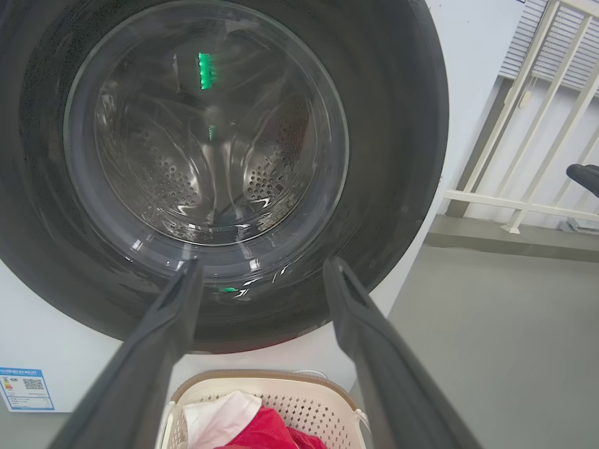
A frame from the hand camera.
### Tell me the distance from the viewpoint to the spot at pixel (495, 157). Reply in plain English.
Around 149.9 centimeters.

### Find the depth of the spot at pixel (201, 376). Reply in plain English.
Depth: 45.4 centimeters.

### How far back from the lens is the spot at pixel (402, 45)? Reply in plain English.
The camera is 27.7 centimeters from the spot at pixel (402, 45).

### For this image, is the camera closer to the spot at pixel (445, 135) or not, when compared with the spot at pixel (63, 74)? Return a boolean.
false

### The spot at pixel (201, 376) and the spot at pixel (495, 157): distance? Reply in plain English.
Estimated: 158.4 centimeters.

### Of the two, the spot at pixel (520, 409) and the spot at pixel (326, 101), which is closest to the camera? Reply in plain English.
Going with the spot at pixel (326, 101).

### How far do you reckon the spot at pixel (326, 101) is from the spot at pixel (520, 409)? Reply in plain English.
Just about 82.9 centimeters.

